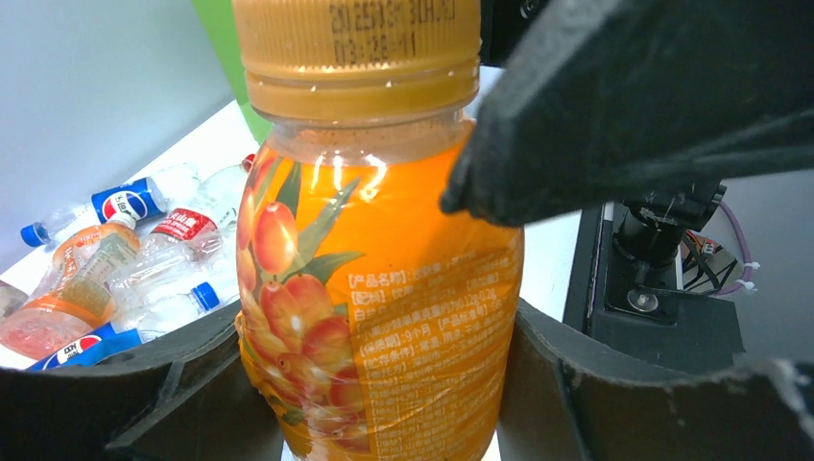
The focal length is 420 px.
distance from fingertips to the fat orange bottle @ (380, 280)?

The gap is 3.3 inches.

